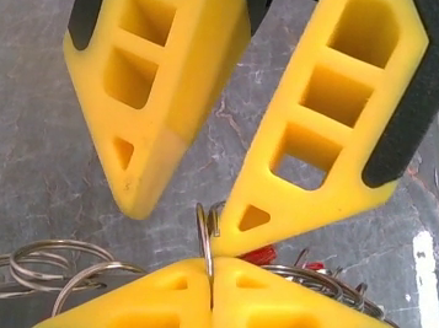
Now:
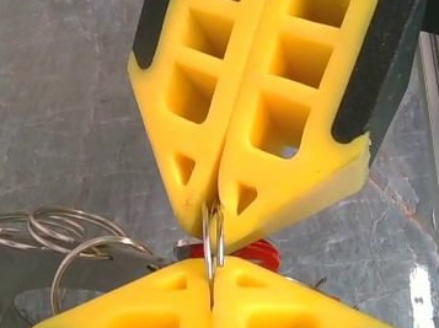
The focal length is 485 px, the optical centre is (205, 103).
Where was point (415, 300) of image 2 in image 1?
[417, 254]
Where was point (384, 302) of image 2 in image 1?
[387, 257]
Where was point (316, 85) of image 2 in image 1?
moved
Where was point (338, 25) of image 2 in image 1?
moved
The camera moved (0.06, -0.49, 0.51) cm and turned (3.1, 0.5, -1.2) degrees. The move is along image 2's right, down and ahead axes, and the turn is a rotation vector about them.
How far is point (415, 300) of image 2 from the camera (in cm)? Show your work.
Same point in image 1: (417, 254)
Lens distortion: small
With the camera's turn undone = (417, 254) rotated by (-3.1, -0.5, 1.2) degrees = (412, 287)
Shift in y = 287 − 300 = -13 px
Pixels from centre = 287 − 103 = 184 px
Depth = (focal length × move down − pixels from centre × move ahead) ÷ shift = (485 × (-0.49) − 184 × 0.51) ÷ (-13) = (-237.65 − 93.84) ÷ (-13) = -331.49 ÷ (-13) = 25.5 cm
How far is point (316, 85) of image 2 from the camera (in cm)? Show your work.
Same point in image 1: it moved, so can't triangulate
Depth ≈ 9.5 cm
